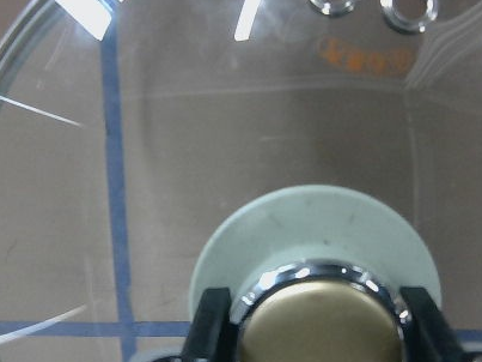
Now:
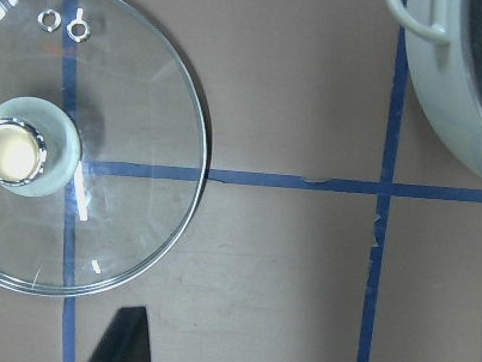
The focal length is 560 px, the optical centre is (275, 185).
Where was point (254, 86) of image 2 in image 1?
hidden
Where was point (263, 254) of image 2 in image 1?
out of view
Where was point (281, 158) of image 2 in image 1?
hidden
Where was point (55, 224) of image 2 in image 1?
out of view
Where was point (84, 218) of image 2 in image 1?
out of view
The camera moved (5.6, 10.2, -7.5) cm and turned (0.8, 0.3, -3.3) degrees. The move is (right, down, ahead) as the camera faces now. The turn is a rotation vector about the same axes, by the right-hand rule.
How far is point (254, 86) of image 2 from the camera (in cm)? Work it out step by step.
Match in image 1: hidden, so can't triangulate
Depth ≈ 40.8 cm
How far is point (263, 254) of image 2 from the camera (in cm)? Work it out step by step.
Match in image 1: out of view, so can't triangulate
Depth ≈ 43.3 cm
